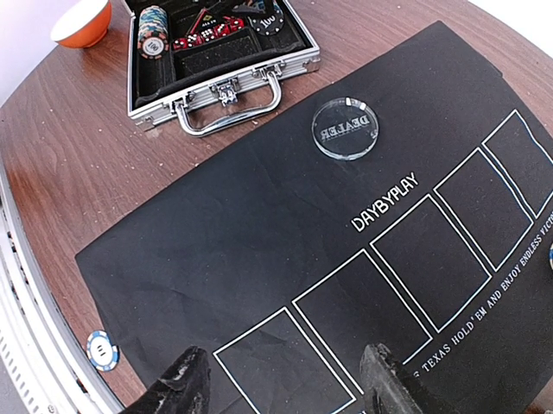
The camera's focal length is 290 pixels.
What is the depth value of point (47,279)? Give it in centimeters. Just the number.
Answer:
24.8
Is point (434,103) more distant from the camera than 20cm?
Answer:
Yes
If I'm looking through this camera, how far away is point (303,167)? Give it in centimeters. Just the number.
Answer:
25.4
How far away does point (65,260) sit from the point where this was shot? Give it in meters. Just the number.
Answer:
0.253
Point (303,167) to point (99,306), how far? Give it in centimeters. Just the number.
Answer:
23.2
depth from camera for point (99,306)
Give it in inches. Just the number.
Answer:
9.1
